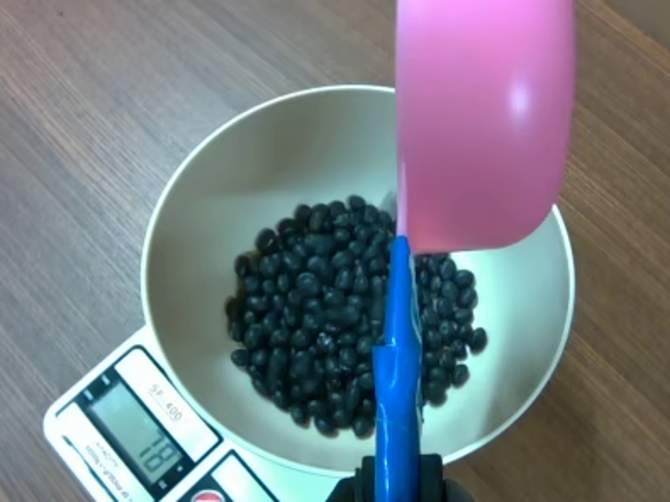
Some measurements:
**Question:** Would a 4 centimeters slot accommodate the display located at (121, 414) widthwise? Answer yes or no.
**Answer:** yes

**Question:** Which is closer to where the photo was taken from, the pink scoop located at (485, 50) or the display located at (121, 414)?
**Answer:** the pink scoop

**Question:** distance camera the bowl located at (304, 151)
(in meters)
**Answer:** 0.264 meters

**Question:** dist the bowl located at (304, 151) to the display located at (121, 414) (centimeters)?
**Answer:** 15.6 centimeters

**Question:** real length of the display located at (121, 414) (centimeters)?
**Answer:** 4.9 centimeters

